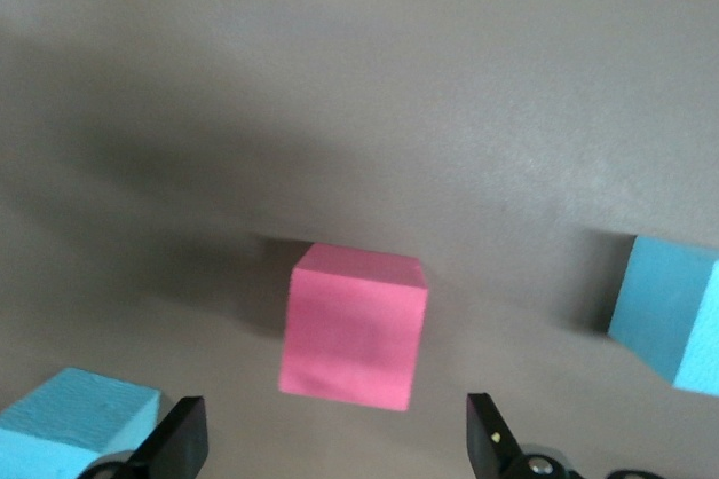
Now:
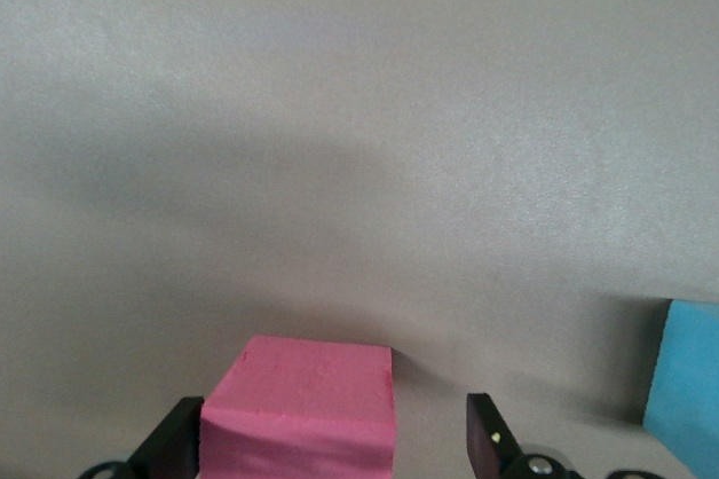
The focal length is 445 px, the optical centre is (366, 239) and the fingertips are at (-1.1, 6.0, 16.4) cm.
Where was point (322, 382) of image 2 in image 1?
[374, 269]
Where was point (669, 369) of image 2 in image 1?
[632, 290]
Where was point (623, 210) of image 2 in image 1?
[603, 163]
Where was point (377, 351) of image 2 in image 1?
[408, 259]
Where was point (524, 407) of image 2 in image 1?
[516, 314]
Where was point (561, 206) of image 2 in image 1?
[556, 158]
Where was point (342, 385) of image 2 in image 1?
[386, 271]
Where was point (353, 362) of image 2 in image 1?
[390, 262]
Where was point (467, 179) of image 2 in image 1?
[485, 132]
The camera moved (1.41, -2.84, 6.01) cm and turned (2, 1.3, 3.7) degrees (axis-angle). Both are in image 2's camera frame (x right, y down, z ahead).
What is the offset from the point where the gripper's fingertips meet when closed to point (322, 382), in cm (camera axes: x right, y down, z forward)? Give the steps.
In image 1: (374, 269)
Lens distortion: small
Without the rotation = (374, 269) rotated by (-2, -1.3, -3.7) degrees = (366, 284)
Parallax in y = 284 − 382 = -98 px
Pixels from centre = 284 − 239 = 45 px
Depth = (focal length × move down − pixels from centre × move ahead) ÷ parallax = (445 × (-2.84) − 45 × 6.01) ÷ (-98) = (-1263.8 − 270.45) ÷ (-98) = -1534.25 ÷ (-98) = 15.7 cm
Right of the camera = (x − centre x) × depth ÷ focal length = (322 − 366) × 15.7 ÷ 445 = -1.6 cm
Down from the camera = (y − centre y) × depth ÷ focal length = (382 − 239) × 15.7 ÷ 445 = 5.0 cm
From the fingertips = (right, down, depth) − fingertips = (-1.6, 5.0, 15.7) − (-1.1, 6.0, 16.4) = (-0.5, -1.0, -0.7) cm
Between the fingers? maybe
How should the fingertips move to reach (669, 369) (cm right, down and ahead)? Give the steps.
In image 1: (632, 290)
Lens distortion: small
Without the rotation = (632, 290) rotated by (-2, -1.3, -3.7) degrees = (623, 288)
Parallax in y = 288 − 369 = -81 px
Pixels from centre = 288 − 239 = 49 px
Depth = (focal length × move down − pixels from centre × move ahead) ÷ parallax = (445 × (-2.84) − 49 × 6.01) ÷ (-81) = (-1263.8 − 294.49) ÷ (-81) = -1558.29 ÷ (-81) = 19.2 cm
Right of the camera ≈ 13.3 cm
Down from the camera ≈ 5.7 cm
From the fingertips = (right, down, depth) − fingertips = (13.3, 5.7, 19.2) − (-1.1, 6.0, 16.4) = (14.4, -0.3, 2.8) cm
Between the fingers? no
